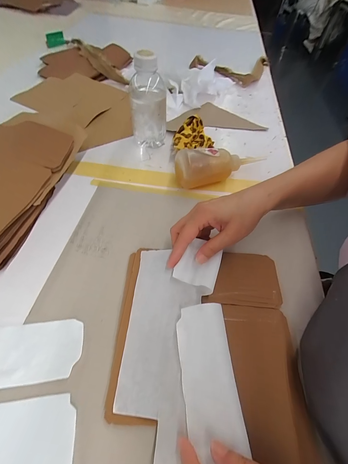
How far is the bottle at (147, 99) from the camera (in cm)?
43.3
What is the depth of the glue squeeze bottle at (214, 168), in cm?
41.0
